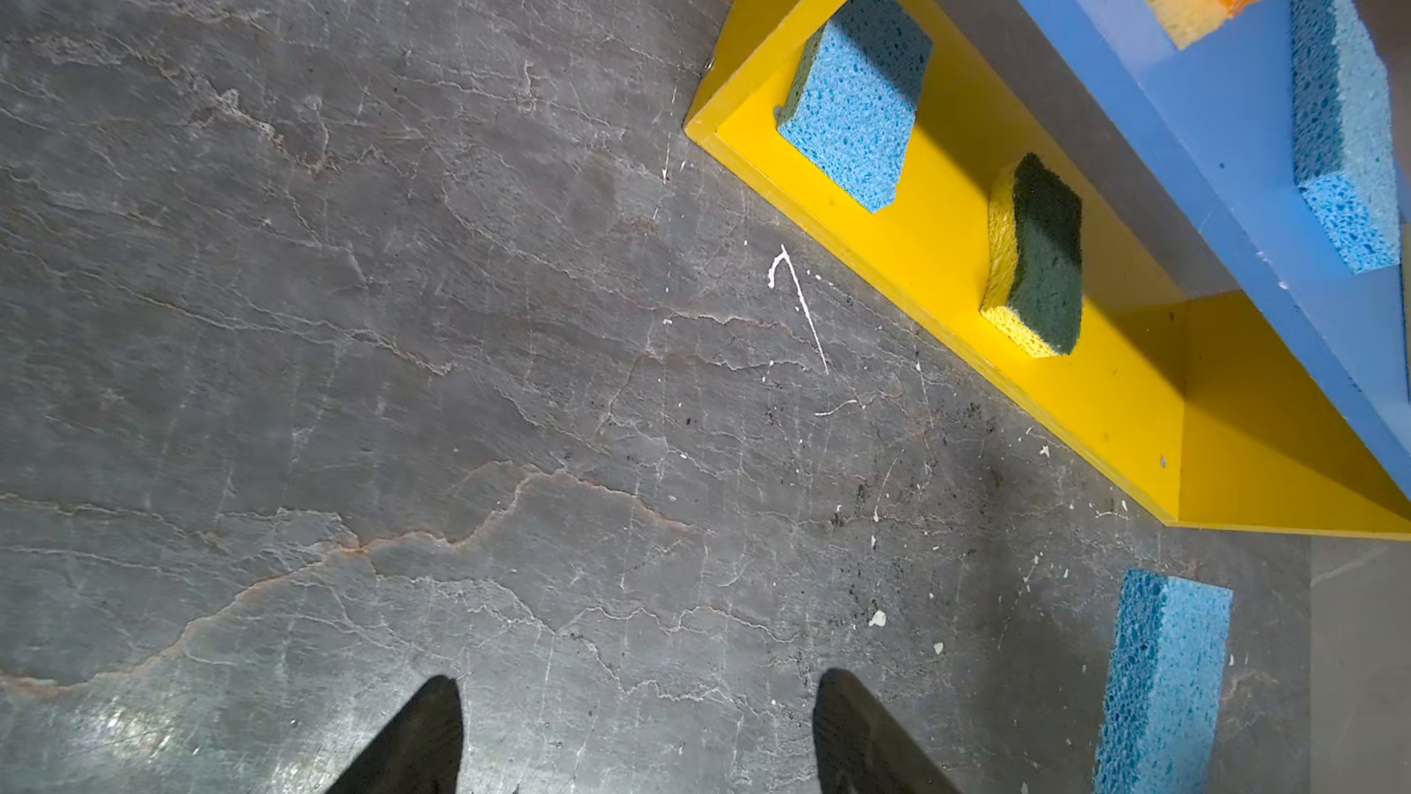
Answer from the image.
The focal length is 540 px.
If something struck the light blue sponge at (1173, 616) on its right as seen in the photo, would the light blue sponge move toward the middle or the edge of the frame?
the middle

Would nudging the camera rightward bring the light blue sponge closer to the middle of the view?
yes

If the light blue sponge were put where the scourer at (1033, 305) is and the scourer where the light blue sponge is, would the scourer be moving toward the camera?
yes

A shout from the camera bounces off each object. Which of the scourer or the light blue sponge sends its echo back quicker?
the light blue sponge

